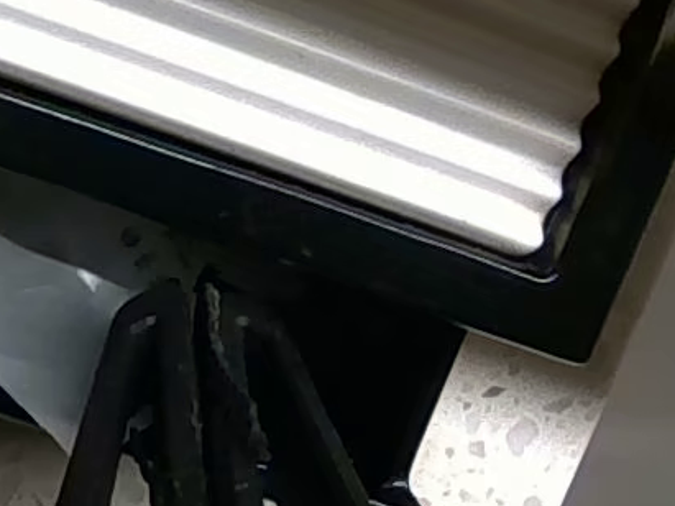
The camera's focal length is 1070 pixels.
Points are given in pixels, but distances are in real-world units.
Euclidean the spot at pixel [536, 237]–the spot at pixel [7, 128]:
5.7 centimetres
the spot at pixel [642, 406] distance to camera:
34.8 centimetres
the spot at pixel [440, 132] ↔ the spot at pixel [633, 155] distance:
1.9 centimetres
